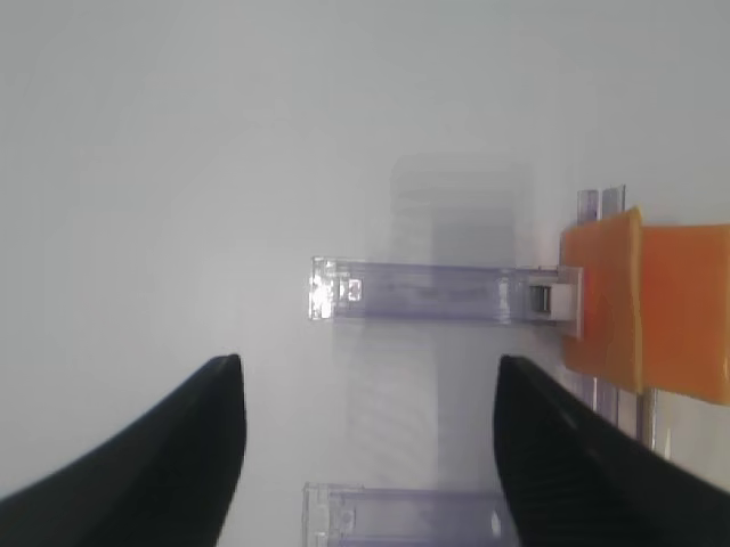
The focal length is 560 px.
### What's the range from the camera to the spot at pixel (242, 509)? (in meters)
0.341 meters

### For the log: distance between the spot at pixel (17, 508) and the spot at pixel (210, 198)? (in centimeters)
29.4 centimeters

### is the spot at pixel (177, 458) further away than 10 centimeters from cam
Nope

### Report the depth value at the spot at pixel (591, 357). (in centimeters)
29.9 centimeters

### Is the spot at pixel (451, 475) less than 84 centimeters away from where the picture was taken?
Yep

